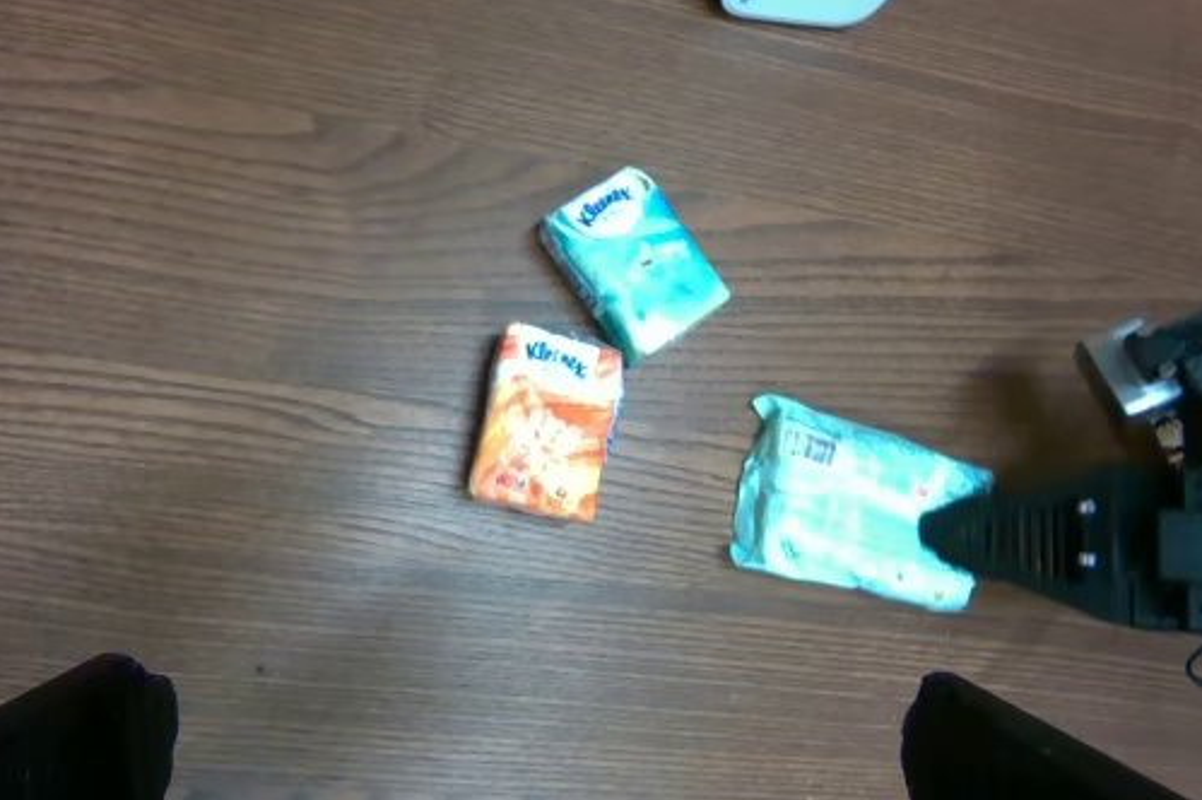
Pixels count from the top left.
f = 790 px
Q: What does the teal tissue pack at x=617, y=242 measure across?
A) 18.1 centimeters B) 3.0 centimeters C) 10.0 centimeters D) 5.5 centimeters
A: D
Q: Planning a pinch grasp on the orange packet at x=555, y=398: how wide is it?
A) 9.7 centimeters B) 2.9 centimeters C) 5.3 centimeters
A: C
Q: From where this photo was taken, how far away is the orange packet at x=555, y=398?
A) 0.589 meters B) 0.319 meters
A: B
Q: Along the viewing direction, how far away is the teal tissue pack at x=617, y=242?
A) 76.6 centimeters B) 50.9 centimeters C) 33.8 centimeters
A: C
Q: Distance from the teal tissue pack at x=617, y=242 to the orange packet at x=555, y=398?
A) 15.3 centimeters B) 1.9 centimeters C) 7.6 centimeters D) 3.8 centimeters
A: C
